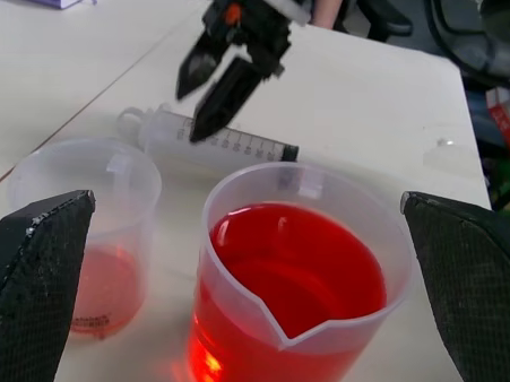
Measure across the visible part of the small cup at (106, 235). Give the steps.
Actual span ~ 10.3 cm
Edge pixels: (61, 142), (141, 305)
Span in pixels = sqrt((141 - 61)**2 + (305 - 142)**2) = 182 px
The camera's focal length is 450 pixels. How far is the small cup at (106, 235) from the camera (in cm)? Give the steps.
Distance from the camera = focal length * actual span / span in pixels = 450 * 10.3 / 182 = 25.5 cm
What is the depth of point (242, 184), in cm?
22.0
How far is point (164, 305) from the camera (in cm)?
26.9
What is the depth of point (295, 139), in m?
0.42
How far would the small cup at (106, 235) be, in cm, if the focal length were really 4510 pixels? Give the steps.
Distance from the camera = focal length * actual span / span in pixels = 4510 * 10.3 / 182 = 255.2 cm
